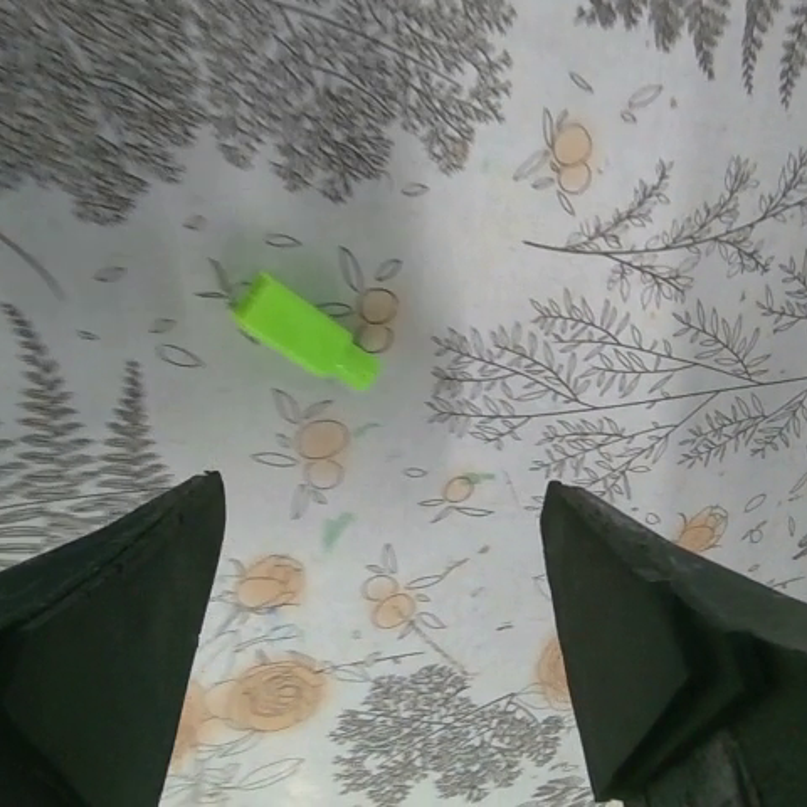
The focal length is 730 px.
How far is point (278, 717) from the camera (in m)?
0.214
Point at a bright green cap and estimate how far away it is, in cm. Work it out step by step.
Location: (276, 315)
Opposite edges: (246, 295), (371, 384)
Apparent size = √((371 − 246)² + (384 − 295)²) = 153 px
Actual size ≈ 3.7 cm
Distance = focal length × actual size / apparent size = 730 × 3.7 / 153 = 17.7 cm
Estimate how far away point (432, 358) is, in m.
0.185
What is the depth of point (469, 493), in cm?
20.3
